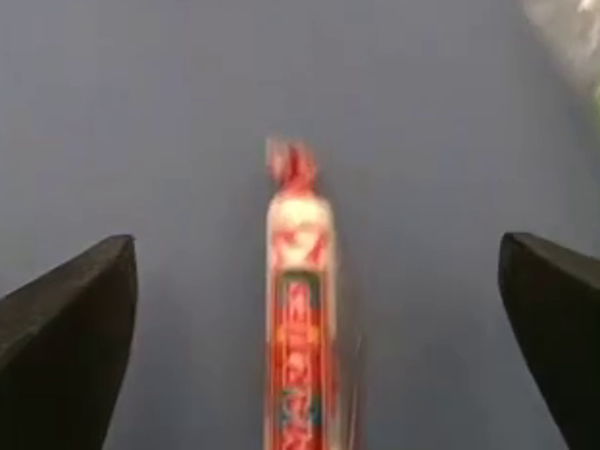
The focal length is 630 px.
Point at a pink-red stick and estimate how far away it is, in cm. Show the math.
Pixel: (299, 329)
Opposite edges: (266, 320), (339, 320)
Size in pixels = 339 - 266 = 73 px
Actual size ≈ 1.4 cm
Distance = focal length * actual size / size in pixels = 630 * 1.4 / 73 = 12.1 cm
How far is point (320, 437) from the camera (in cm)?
10.8
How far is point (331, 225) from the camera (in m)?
0.124
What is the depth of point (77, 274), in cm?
8.6
